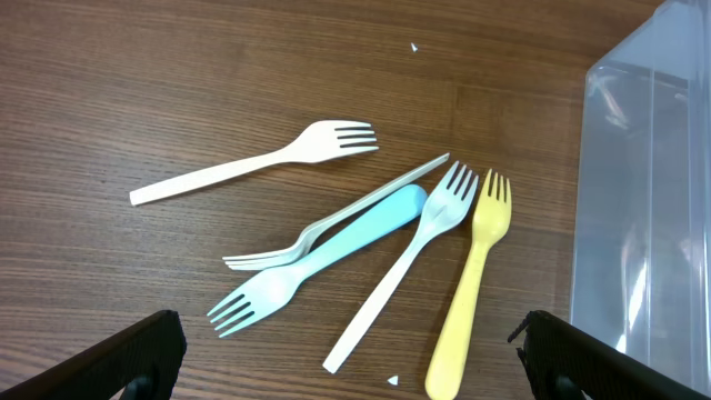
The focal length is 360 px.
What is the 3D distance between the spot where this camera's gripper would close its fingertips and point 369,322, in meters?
0.14

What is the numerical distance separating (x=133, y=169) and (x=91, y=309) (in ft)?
0.30

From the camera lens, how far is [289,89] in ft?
0.86

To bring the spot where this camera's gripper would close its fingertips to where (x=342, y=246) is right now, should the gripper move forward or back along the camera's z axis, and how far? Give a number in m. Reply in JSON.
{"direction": "forward", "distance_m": 0.140}

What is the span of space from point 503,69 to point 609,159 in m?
0.10

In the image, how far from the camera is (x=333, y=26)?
0.915ft

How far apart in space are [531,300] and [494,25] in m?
0.22

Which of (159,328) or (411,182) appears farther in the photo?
(411,182)

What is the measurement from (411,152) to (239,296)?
0.499ft

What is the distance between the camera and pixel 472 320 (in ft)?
0.78

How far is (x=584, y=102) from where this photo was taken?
0.29 meters

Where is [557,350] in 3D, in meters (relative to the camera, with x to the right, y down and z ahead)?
(0.045, 0.034, 0.081)

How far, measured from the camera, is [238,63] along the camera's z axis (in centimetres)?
26.3

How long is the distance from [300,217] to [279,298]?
0.177ft

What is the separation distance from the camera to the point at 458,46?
0.29 metres

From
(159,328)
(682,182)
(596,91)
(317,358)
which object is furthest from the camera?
(596,91)

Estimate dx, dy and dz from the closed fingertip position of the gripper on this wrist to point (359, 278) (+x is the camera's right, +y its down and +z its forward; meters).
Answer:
(0.003, 0.017, 0.142)

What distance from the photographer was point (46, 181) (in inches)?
9.07

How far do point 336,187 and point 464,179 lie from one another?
0.303 ft

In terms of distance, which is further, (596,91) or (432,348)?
(596,91)

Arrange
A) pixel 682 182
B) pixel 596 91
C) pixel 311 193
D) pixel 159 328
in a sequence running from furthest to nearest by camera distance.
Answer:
pixel 596 91 > pixel 311 193 > pixel 682 182 > pixel 159 328

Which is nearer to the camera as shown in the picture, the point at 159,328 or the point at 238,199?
the point at 159,328

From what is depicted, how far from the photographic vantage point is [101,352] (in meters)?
0.07

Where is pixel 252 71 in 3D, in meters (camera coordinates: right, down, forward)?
(-0.076, -0.095, 0.263)

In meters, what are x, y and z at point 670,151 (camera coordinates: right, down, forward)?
(0.168, -0.026, 0.191)

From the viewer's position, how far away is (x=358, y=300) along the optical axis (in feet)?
0.77

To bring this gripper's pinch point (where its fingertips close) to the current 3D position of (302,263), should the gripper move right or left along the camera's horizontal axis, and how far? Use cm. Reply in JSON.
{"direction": "left", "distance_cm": 3.3}
